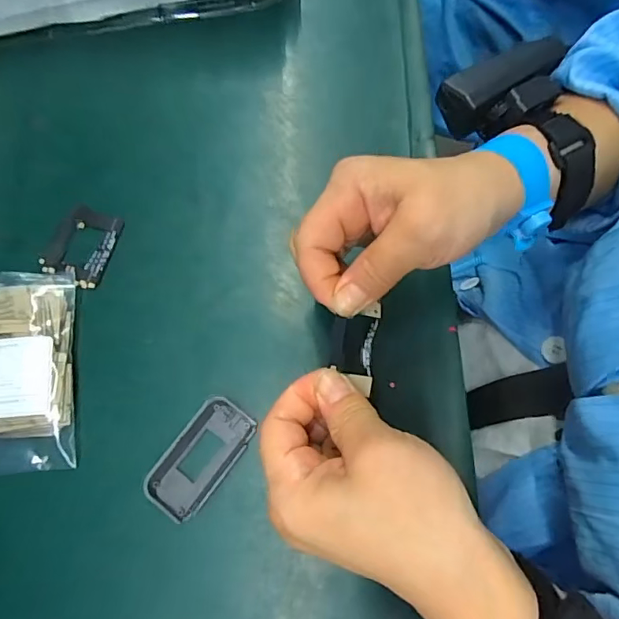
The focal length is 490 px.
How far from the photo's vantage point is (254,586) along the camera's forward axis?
0.954 ft

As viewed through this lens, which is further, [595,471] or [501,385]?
[501,385]

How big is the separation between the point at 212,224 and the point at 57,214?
114 millimetres

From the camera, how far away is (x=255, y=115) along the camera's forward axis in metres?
0.389

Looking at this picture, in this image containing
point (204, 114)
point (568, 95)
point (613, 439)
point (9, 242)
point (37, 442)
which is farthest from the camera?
point (204, 114)

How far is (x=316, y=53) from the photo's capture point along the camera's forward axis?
0.404 m

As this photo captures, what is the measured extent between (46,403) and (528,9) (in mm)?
641

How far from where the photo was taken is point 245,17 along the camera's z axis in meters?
0.416

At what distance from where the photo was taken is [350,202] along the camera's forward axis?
23.9cm

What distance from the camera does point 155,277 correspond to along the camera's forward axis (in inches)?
13.81

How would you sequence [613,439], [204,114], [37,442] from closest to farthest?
[613,439], [37,442], [204,114]

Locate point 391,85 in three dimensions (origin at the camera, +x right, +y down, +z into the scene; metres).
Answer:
(0.066, -0.181, 0.393)

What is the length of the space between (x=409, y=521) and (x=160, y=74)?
38.7 cm

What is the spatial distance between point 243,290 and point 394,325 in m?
0.109

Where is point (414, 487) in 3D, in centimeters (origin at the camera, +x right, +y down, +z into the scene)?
(4.1, 7.0, 19.0)

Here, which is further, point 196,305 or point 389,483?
point 196,305

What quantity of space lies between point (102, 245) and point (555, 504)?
1.188 feet

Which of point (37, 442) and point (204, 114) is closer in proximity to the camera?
point (37, 442)

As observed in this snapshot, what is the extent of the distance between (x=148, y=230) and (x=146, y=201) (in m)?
0.024

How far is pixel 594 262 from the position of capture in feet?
0.823

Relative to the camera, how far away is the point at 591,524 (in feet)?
0.745

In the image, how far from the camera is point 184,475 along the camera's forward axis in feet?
1.012

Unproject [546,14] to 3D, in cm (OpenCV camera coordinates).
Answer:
(27.5, -34.3, 56.4)
